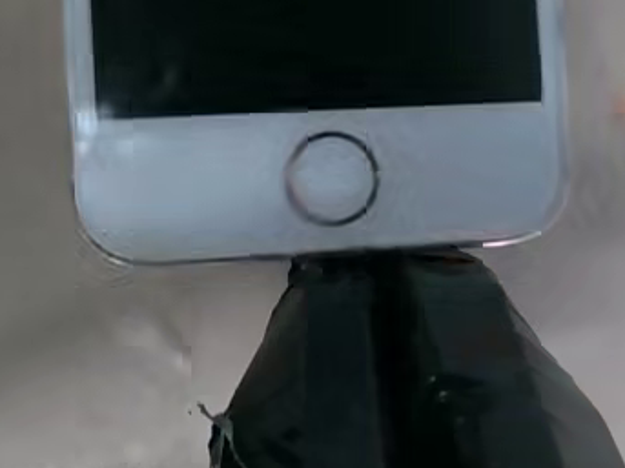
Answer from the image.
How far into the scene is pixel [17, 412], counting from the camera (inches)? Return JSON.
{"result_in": 3.9}
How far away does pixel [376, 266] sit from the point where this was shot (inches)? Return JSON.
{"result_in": 3.3}
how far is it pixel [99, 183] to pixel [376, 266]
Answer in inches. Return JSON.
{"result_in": 1.3}
